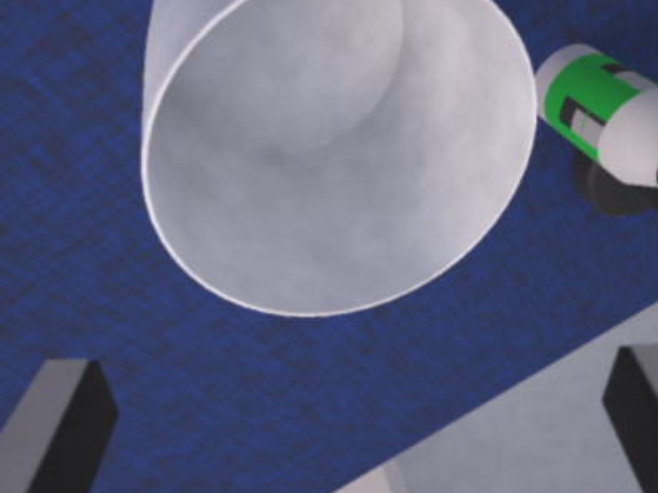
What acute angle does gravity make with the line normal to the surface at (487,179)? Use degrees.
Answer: ~90 degrees
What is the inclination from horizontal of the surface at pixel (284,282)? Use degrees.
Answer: ~90 degrees
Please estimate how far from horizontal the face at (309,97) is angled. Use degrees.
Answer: ~0 degrees
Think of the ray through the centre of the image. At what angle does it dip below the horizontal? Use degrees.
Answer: ~48 degrees
